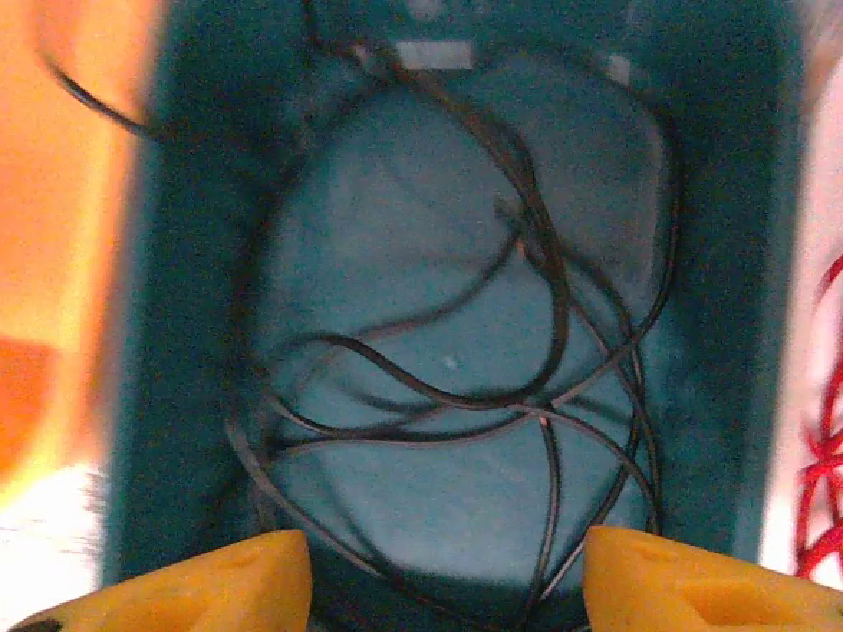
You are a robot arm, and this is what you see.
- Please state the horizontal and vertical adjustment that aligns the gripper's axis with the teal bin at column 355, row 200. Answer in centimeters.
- left: 3.1 cm and up: 3.3 cm
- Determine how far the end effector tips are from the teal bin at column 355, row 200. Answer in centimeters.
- ~14.2 cm
